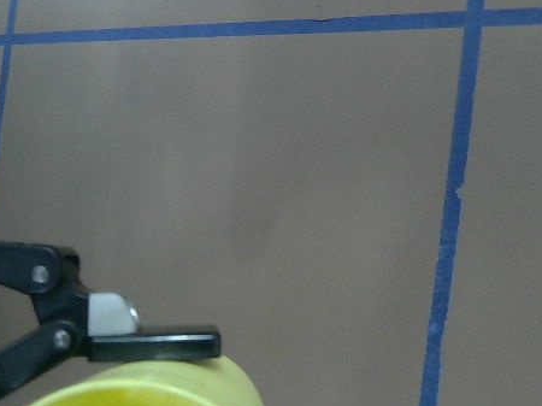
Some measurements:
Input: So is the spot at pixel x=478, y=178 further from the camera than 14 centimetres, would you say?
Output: yes
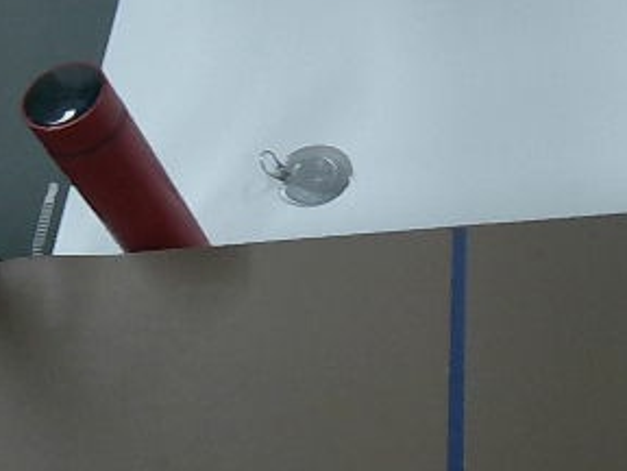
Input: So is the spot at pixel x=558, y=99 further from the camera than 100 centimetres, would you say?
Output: no
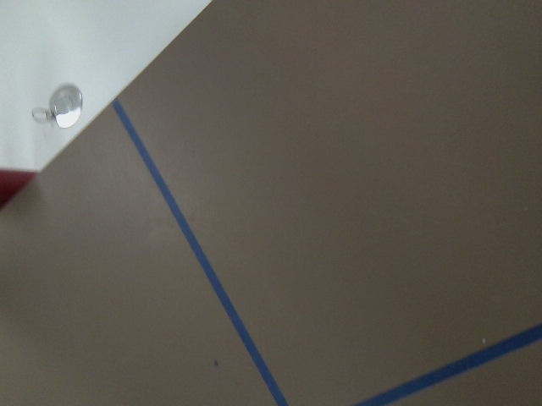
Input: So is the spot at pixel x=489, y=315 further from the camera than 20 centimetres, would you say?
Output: yes
